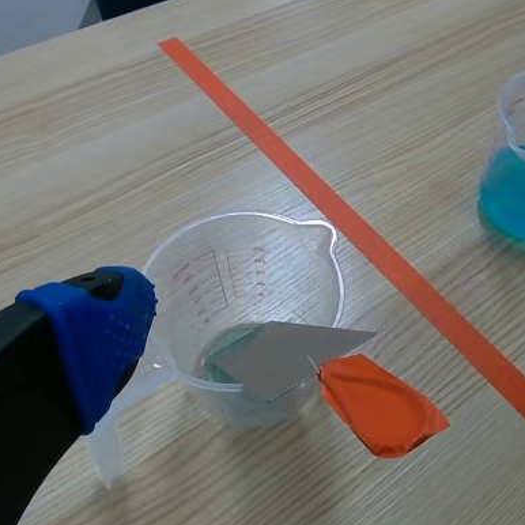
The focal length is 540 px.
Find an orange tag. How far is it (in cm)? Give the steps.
Pixel: (393, 419)
Edges: (349, 428), (401, 381)
Span in the image = √((401 − 349)² + (428 − 381)²) = 70 px
True span ≈ 1.8 cm
Distance = focal length × true span ÷ span in the image = 540 × 1.8 ÷ 70 = 13.9 cm
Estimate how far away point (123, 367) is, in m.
0.103
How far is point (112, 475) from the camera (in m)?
0.274
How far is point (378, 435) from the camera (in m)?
0.131
